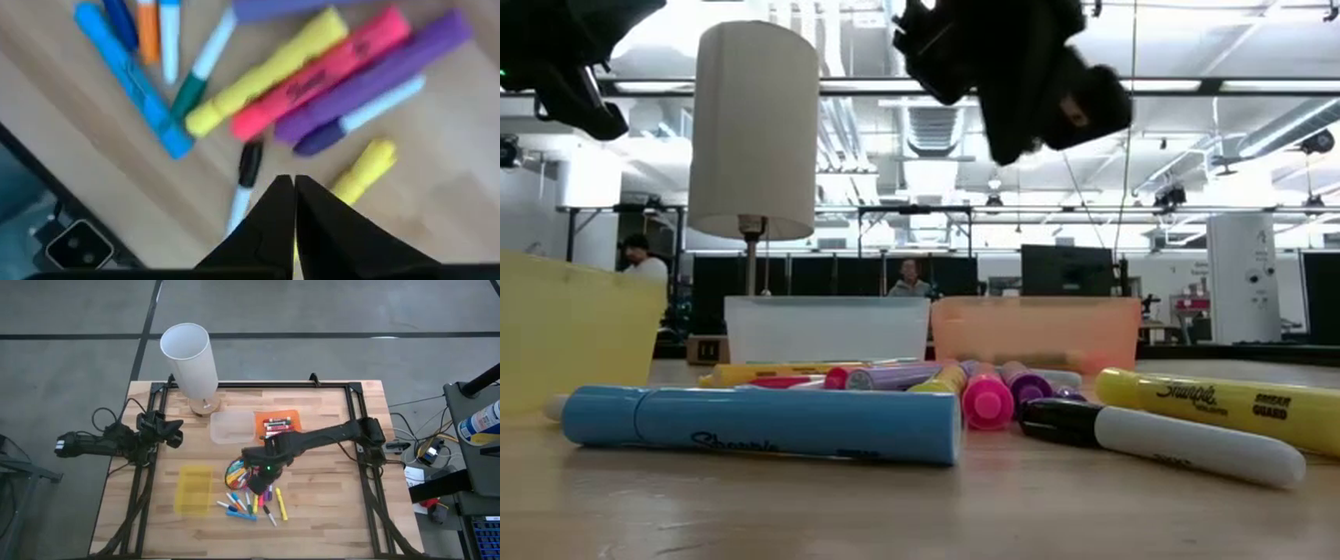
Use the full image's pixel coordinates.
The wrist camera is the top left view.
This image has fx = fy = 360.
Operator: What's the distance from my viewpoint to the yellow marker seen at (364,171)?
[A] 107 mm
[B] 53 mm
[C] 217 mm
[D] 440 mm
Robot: [C] 217 mm
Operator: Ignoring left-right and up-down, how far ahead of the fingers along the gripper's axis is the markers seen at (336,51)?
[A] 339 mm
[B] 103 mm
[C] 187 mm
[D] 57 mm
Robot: [B] 103 mm
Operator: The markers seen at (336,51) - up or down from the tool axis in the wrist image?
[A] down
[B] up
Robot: [B] up
